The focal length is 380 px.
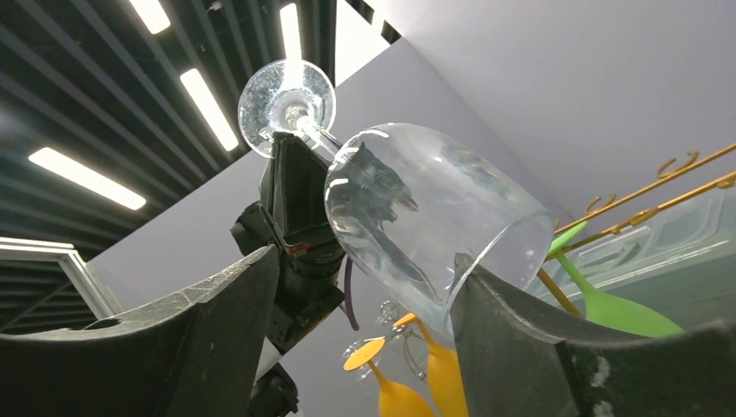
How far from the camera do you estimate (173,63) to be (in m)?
2.273

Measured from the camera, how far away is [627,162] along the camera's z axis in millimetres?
713

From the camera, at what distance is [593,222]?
919 millimetres

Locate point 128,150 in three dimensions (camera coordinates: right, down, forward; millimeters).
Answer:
(-1769, -401, 2676)

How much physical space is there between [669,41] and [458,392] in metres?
0.573

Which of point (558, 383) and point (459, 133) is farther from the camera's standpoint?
point (459, 133)

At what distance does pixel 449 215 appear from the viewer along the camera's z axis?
5.11 inches

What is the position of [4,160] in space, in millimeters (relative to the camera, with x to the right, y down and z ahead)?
(-2119, -266, 2137)

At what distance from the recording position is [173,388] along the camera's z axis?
71 millimetres

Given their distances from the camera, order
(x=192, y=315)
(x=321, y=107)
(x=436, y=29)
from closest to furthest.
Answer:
(x=192, y=315) < (x=321, y=107) < (x=436, y=29)

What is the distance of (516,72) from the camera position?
80.8 cm

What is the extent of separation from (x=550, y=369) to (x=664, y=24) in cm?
65.3

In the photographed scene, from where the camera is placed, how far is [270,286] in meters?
0.135

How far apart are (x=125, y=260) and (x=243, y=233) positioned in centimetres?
71.1

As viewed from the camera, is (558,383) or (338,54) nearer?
(558,383)

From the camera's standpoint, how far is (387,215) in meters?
0.142

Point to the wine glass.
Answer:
[433, 234]

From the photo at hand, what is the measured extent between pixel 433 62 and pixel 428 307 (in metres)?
1.021
